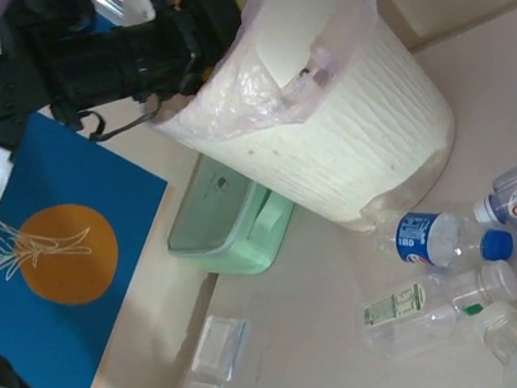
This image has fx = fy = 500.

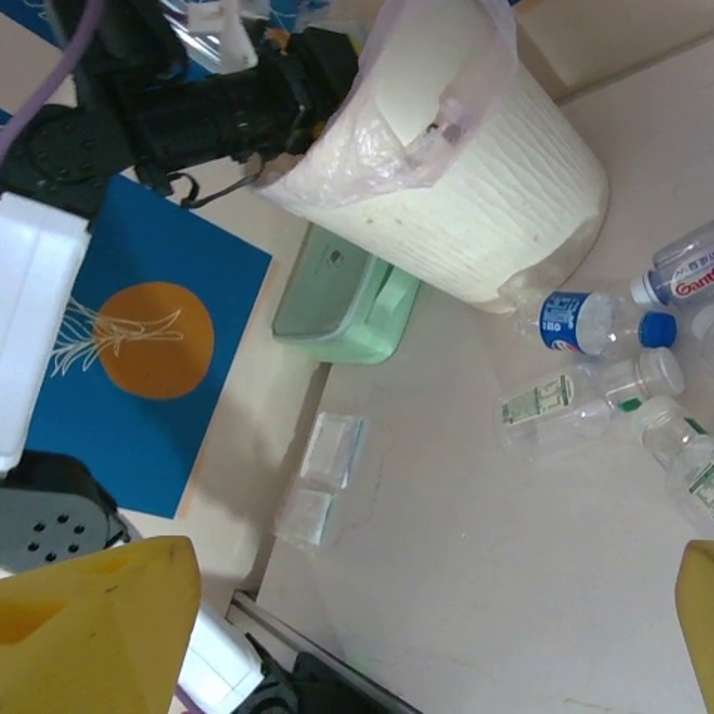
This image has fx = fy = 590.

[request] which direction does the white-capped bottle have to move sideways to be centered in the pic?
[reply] left
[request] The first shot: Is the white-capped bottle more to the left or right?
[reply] right
